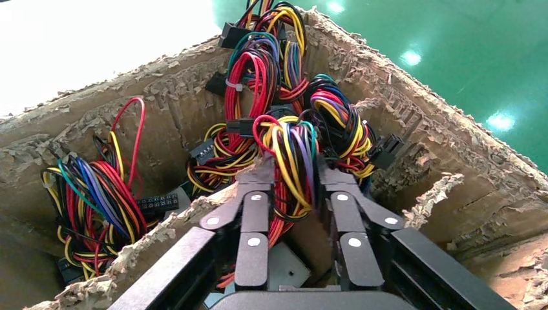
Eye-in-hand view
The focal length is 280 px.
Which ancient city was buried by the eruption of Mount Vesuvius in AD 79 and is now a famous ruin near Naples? Pompeii
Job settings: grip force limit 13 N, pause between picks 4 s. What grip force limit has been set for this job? 13 N
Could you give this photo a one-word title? Tangle
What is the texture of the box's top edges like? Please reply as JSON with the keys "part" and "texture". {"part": "top edges of the box", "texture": "rough, torn and peeling"}
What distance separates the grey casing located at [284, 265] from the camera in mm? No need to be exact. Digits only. 259
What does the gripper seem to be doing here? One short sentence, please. It seems to be picking up a bundle from the box.
